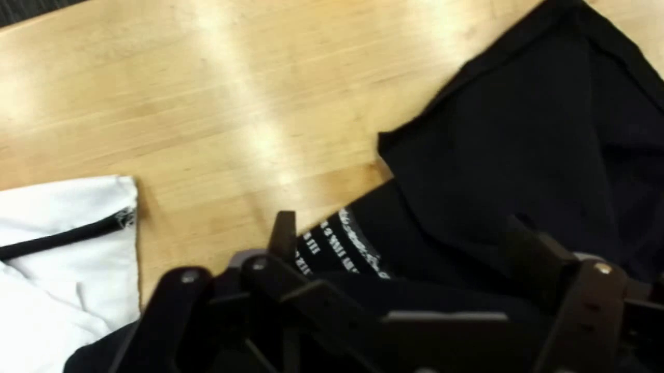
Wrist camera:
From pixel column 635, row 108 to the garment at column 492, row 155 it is 11.4 cm.
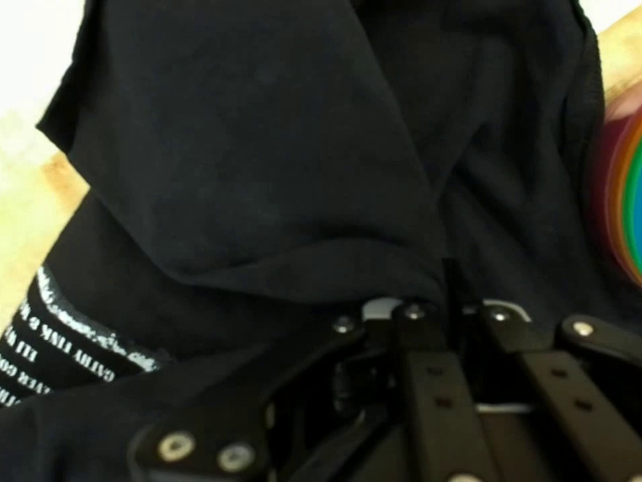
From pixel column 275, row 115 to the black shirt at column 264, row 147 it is 1.2 cm.
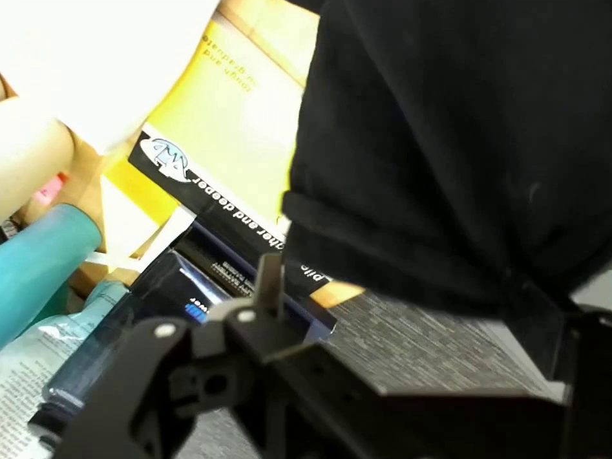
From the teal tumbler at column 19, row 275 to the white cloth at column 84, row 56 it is 26.9 cm.
